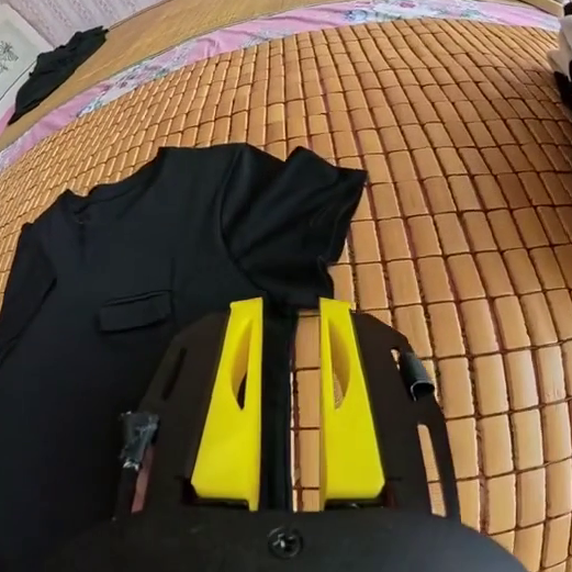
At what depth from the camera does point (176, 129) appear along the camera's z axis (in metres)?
0.356

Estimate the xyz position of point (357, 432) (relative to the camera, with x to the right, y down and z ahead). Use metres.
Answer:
(0.017, 0.034, 0.067)

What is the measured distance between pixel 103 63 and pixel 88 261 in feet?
2.726

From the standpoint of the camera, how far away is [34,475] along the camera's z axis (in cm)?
20.3

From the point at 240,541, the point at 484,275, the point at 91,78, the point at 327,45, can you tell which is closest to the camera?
the point at 240,541

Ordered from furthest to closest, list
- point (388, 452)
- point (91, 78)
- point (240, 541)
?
1. point (91, 78)
2. point (388, 452)
3. point (240, 541)

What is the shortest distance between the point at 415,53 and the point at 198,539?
0.484 meters

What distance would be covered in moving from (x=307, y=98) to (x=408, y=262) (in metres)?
0.233

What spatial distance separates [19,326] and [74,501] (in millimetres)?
221

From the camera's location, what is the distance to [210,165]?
0.966 feet

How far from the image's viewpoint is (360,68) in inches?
12.70

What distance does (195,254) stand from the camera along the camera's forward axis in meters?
0.250

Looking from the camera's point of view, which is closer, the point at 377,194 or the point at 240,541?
the point at 240,541

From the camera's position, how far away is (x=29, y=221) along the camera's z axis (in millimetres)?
390

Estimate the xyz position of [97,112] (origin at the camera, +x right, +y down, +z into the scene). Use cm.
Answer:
(-37.7, -35.2, 49.9)

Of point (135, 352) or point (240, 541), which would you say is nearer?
point (240, 541)

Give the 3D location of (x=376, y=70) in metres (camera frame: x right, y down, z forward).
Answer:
(0.107, -0.260, 0.314)

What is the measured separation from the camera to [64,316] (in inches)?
10.74

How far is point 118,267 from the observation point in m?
0.277

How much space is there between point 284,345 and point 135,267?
167mm

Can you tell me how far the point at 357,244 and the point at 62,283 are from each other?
313 millimetres

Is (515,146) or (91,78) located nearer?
(515,146)

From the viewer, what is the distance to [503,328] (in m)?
0.167
